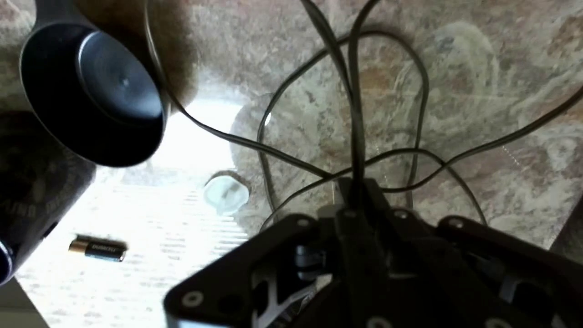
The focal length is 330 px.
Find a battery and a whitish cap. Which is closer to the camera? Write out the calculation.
Battery: pixel (98, 249), depth ≈ 31.9 cm
Whitish cap: pixel (226, 195), depth ≈ 28.5 cm
Compare the depths: 28.5 < 31.9
Closer: whitish cap
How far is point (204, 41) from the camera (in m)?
0.21
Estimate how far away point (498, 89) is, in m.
0.23
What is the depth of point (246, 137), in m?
0.25
